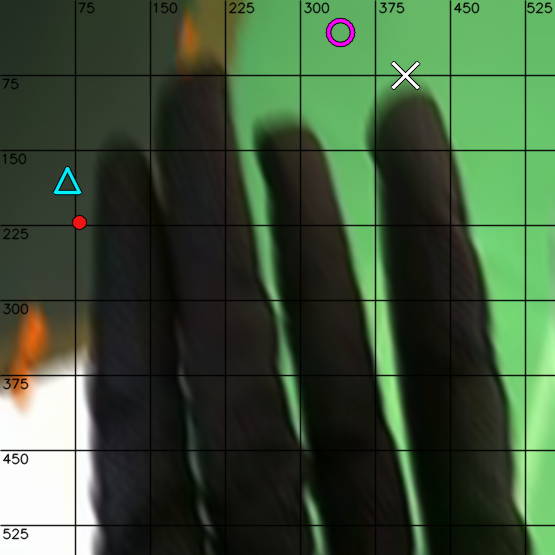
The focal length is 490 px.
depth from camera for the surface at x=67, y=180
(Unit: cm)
The surface at x=67, y=180 sits about 26.8 cm away.
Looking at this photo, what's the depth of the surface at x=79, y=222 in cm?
Roughly 28.9 cm.
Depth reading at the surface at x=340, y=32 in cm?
78.9 cm, roughly.
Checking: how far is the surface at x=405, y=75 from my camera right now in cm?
77.0 cm from the camera.
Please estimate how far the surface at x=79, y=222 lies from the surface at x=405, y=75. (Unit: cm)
They're about 59.7 cm apart.
